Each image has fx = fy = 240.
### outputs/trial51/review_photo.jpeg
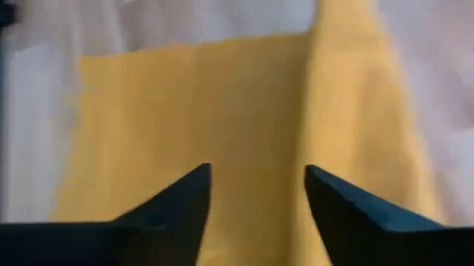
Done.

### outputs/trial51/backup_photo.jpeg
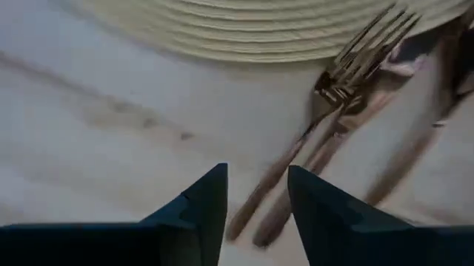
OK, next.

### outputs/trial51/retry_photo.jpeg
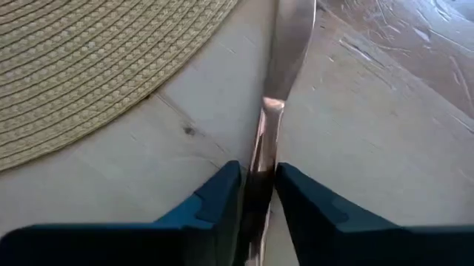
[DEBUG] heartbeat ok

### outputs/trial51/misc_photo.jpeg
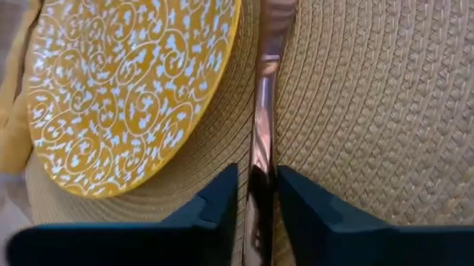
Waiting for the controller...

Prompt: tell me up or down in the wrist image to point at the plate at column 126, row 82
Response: up

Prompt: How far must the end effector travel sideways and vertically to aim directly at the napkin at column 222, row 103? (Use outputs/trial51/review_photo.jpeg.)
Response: 0.9 in left; 0.3 in up

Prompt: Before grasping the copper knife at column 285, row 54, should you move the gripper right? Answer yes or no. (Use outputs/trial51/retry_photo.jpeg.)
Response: yes

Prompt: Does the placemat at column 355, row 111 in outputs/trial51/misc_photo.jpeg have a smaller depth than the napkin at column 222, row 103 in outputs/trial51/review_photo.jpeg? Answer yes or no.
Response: yes

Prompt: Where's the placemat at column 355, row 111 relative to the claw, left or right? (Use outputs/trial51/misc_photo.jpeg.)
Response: right

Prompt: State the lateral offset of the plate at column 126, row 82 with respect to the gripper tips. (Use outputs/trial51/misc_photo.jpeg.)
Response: 3.4 in left

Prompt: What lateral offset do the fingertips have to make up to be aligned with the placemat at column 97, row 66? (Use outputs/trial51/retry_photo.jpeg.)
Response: 2.7 in left

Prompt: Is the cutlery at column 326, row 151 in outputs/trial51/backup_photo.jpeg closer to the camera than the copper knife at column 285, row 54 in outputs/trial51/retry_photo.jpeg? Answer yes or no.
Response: no

